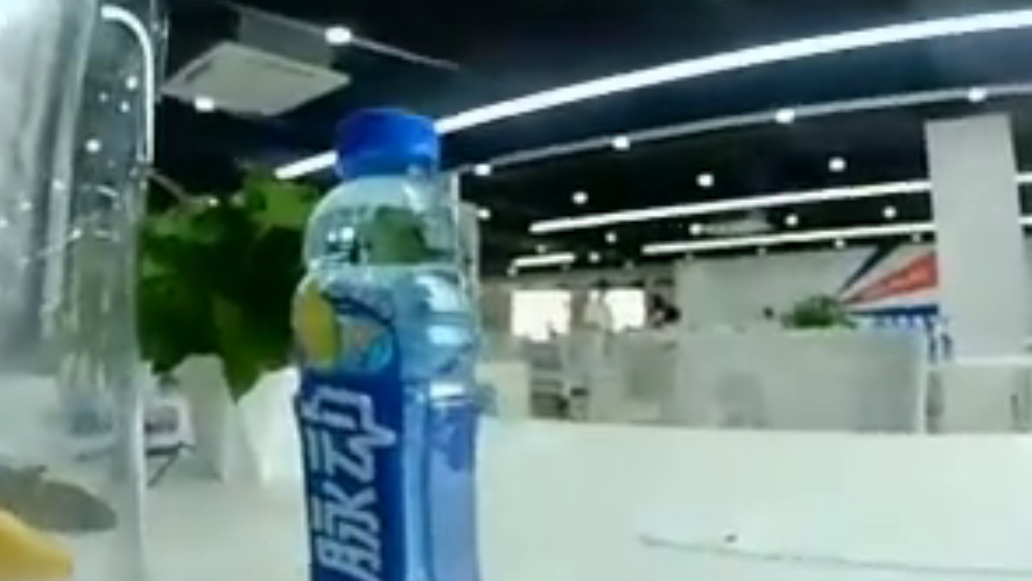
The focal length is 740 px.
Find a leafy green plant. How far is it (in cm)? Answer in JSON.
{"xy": [222, 257], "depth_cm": 63.0}
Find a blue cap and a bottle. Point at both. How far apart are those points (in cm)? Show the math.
Blue cap: at (379, 141), depth ≈ 25.9 cm
Bottle: at (386, 309), depth ≈ 24.0 cm
Gap in the image plane ≈ 6.1 cm
Depth gap = 25.9 - 24.0 = 1.9 cm
Total distance = √(gap in the image plane² + depth gap²) = √(6.1² + 1.9²) = 6.4 cm
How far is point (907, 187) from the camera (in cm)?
476.5
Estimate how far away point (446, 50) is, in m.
4.100
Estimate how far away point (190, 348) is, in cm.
64.8
